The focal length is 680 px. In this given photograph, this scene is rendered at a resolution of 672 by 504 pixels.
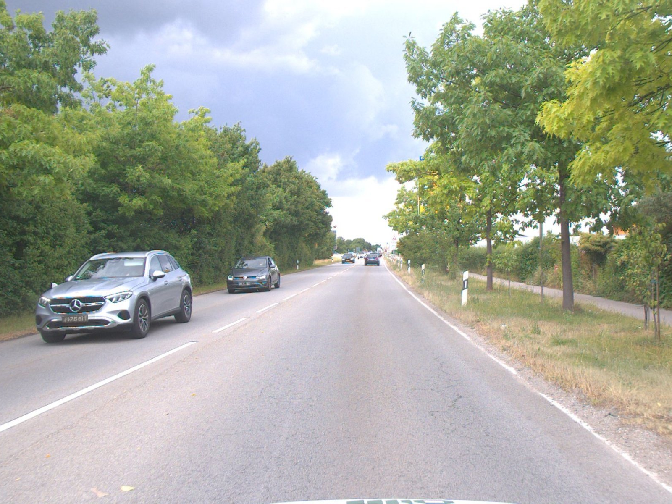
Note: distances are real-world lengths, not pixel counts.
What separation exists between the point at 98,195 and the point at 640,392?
24141 millimetres

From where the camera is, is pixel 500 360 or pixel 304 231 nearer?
pixel 500 360

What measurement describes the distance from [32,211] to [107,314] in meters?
7.71

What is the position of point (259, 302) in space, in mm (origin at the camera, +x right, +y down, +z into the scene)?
(-2289, 1447, 20531)

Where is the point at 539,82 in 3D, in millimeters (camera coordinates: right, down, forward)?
(3880, -3091, 12787)

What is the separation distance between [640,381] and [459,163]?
930 cm

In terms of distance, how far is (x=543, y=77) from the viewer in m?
12.9

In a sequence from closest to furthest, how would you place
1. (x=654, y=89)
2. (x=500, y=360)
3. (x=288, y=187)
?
(x=654, y=89) < (x=500, y=360) < (x=288, y=187)

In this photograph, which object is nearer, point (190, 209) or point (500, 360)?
point (500, 360)

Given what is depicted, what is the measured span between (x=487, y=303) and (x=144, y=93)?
1832 centimetres

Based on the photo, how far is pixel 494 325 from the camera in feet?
42.2

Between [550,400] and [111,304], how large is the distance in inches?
343

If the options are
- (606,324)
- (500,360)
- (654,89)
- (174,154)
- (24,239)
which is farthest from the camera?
(174,154)

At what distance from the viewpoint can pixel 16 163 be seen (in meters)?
16.8

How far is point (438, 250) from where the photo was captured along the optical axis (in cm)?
4010

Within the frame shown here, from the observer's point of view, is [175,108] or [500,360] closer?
[500,360]

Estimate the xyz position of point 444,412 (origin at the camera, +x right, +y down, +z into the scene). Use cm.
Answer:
(103, 146, 644)

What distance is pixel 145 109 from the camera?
1027 inches

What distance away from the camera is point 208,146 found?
3061cm

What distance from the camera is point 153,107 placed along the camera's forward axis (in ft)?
85.7

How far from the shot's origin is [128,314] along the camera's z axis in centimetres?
1295

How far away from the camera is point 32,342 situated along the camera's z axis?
12.6 metres

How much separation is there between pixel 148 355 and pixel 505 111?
10.2 m
